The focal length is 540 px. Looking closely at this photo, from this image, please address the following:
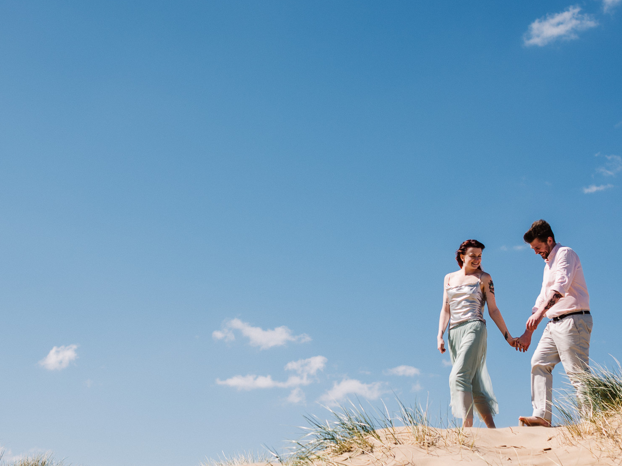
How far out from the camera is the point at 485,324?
612 centimetres

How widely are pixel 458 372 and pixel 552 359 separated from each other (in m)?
1.01

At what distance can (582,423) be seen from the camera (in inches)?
173

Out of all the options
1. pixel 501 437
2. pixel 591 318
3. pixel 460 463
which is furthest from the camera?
pixel 591 318

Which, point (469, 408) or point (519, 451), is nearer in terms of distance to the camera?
point (519, 451)

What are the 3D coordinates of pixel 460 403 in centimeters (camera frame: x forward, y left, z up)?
(581, -164, -186)

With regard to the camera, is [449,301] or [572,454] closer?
[572,454]

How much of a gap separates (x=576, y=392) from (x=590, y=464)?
1.24 meters

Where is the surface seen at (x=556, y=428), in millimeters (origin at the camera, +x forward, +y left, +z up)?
(4710, -2202, -1757)

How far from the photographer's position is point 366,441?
435 centimetres

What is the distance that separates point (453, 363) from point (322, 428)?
7.13 feet

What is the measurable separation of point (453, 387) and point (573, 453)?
2.03m

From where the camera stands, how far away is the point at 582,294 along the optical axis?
18.4ft

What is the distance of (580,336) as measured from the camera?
5447 mm

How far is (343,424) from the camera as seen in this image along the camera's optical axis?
15.1ft

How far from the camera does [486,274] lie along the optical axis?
20.6 ft

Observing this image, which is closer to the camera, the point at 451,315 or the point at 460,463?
the point at 460,463

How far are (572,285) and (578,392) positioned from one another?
1.28 metres

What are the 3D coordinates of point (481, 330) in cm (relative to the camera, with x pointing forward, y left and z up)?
(598, -193, -111)

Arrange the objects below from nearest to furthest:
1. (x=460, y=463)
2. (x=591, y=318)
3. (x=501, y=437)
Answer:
(x=460, y=463) < (x=501, y=437) < (x=591, y=318)

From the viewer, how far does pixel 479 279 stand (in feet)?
20.3

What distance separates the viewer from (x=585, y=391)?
4787 mm

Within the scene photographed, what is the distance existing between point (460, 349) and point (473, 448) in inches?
76.3
